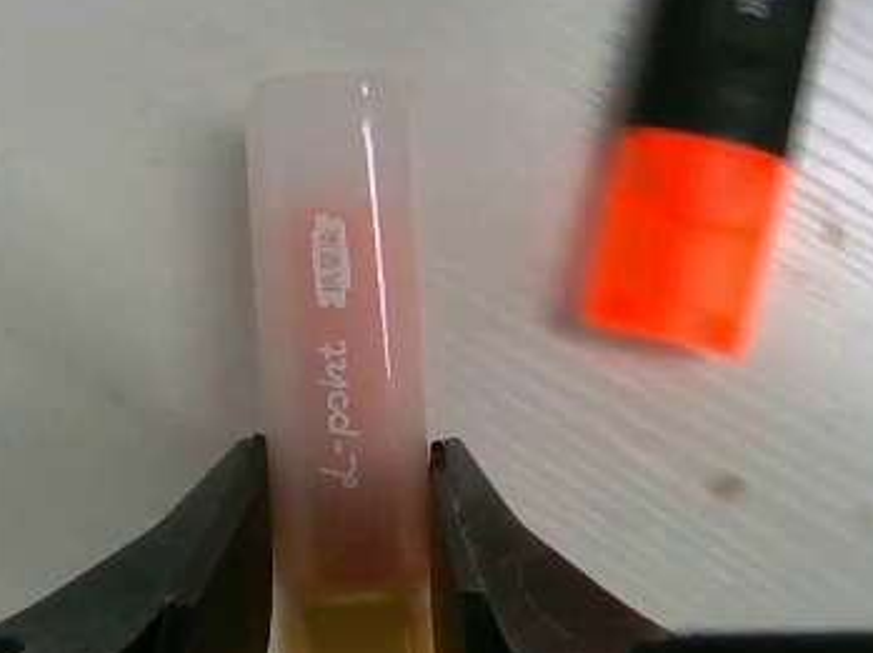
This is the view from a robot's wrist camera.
> Suppose something hits the pink-capped highlighter at 326,138 on the side next to the orange cap at 689,226. Does the pink-capped highlighter at 326,138 move left or right in the image?
A: left
B: right
A
> Exchanging the orange cap at 689,226 with the pink-capped highlighter at 326,138, does the orange cap at 689,226 travel toward the image's right or left side?
A: right
B: left
B
